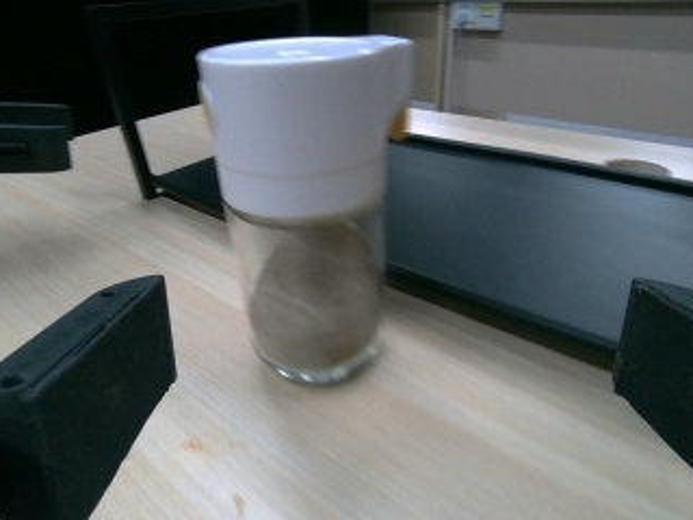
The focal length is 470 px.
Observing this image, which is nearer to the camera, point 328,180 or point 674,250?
point 328,180

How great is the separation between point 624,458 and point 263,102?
0.21 metres

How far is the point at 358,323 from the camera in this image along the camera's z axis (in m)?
0.24

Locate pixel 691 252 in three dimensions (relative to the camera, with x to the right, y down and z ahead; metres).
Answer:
(0.234, -0.005, 0.316)

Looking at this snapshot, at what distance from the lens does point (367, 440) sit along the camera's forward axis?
0.21 metres

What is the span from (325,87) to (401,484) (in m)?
0.16

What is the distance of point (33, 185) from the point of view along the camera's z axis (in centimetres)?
50.4

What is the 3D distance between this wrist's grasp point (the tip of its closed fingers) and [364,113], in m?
0.10

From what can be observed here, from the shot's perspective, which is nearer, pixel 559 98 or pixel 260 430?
pixel 260 430

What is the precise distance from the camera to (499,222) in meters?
0.36

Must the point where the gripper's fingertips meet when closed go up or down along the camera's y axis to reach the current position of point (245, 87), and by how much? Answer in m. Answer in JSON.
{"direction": "up", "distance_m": 0.070}

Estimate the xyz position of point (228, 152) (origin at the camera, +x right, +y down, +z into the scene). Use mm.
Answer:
(-49, -44, 194)

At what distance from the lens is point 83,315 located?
7.4 centimetres

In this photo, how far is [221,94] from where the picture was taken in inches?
7.12

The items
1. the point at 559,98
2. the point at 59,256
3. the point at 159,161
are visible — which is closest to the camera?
the point at 59,256

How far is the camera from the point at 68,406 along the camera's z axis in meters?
0.06

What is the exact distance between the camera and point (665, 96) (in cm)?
135.0

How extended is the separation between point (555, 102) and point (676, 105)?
0.34m

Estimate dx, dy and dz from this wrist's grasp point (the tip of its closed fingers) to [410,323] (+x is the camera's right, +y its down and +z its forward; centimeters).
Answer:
(2.9, 3.2, 17.2)

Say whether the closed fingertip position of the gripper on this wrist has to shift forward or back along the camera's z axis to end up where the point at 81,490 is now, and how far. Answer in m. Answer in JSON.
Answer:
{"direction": "back", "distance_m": 0.047}

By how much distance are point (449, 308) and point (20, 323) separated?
10.68 inches

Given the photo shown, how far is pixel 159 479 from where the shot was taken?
0.20 metres

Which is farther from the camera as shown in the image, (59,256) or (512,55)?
(512,55)

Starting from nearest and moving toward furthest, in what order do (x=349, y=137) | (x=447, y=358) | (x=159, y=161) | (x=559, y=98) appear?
1. (x=349, y=137)
2. (x=447, y=358)
3. (x=159, y=161)
4. (x=559, y=98)

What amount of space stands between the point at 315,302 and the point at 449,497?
100mm

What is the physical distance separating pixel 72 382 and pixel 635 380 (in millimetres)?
95

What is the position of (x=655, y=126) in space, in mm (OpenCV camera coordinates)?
(926, -400, 1400)
